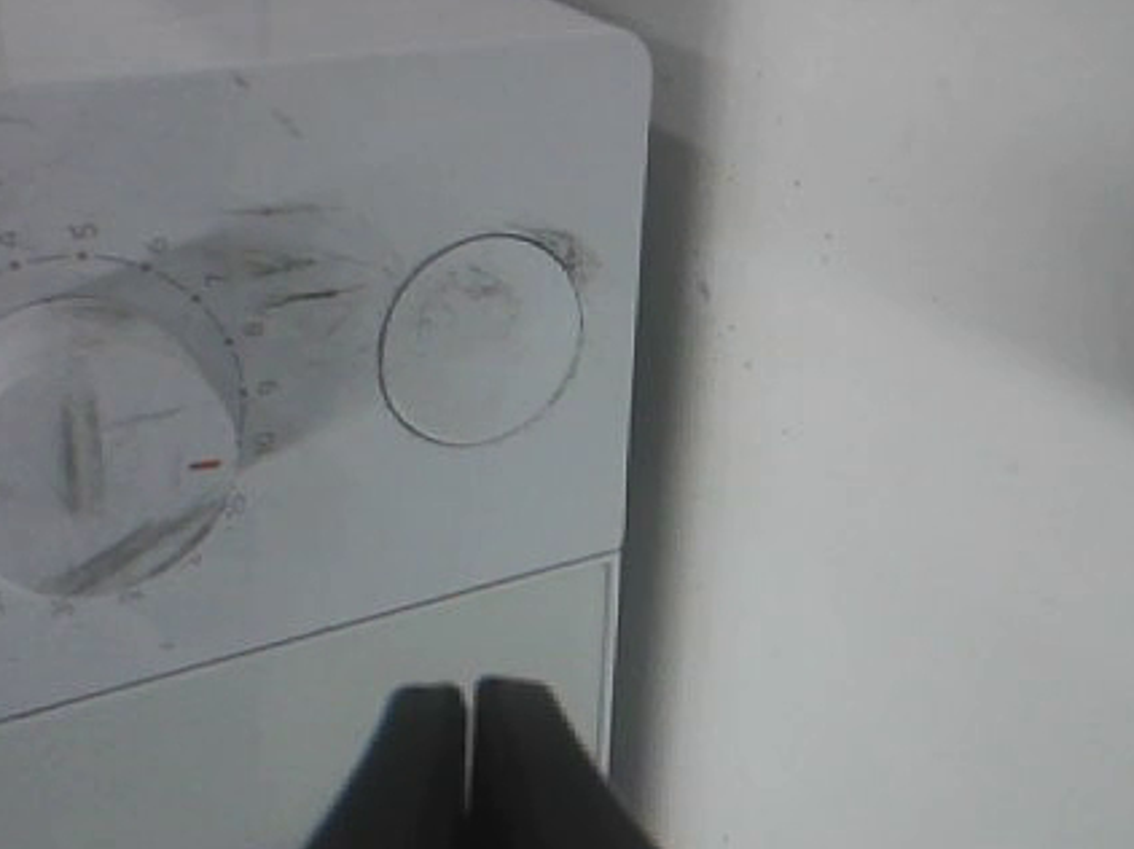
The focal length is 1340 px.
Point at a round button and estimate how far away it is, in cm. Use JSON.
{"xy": [487, 323], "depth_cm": 20.5}
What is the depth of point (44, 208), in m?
0.170
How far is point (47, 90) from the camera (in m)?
0.164
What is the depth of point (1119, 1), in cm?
14.9
